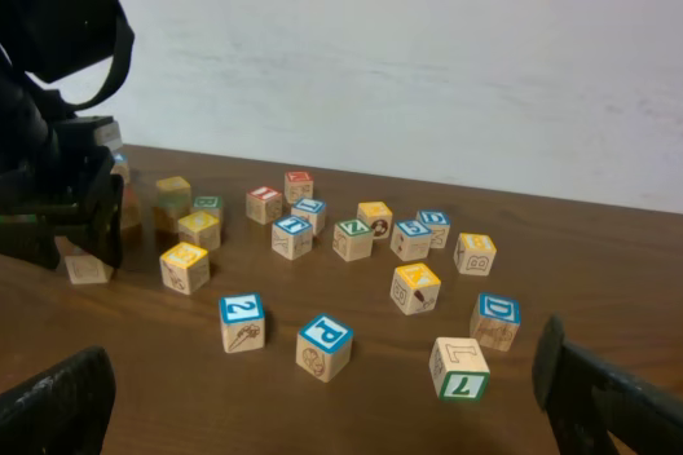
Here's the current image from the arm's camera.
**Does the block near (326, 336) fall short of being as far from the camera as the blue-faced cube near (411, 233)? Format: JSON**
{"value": "yes"}

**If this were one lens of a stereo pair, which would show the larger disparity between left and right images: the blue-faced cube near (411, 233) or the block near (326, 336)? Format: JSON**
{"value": "the block"}

